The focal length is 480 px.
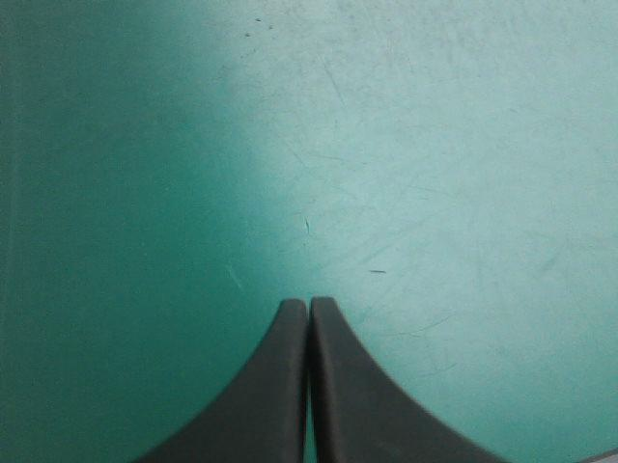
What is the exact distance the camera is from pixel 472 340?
0.893 ft

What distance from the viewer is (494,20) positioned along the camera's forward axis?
320 mm

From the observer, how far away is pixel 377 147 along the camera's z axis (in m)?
0.302

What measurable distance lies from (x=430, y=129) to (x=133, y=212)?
0.634ft

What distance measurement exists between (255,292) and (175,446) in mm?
223

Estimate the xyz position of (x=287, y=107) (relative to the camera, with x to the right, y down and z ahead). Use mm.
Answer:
(-12, -65, 311)

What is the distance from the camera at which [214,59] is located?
32.1 centimetres

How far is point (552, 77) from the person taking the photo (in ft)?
1.013

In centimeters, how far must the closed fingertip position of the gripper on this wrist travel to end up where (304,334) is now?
2.3

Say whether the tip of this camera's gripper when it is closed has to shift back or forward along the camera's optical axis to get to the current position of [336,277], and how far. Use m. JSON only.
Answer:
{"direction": "forward", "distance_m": 0.164}

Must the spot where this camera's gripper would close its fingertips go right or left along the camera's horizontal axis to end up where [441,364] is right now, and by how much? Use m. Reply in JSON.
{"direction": "right", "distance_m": 0.075}

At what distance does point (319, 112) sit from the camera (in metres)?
0.309

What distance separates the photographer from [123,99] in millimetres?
316

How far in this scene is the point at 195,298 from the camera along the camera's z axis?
0.284 meters

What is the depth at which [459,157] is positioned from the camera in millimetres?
298

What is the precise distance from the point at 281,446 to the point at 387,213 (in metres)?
0.238

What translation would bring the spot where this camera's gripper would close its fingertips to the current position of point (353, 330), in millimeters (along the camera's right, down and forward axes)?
(27, 40, 156)

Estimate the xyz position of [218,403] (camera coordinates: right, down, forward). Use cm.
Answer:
(-1.3, 3.0, 7.4)

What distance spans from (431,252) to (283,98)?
0.444 ft

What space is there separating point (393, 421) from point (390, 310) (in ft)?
0.708

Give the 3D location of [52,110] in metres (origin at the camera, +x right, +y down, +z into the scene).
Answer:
(-0.165, -0.064, 0.316)

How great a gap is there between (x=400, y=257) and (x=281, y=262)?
0.233ft
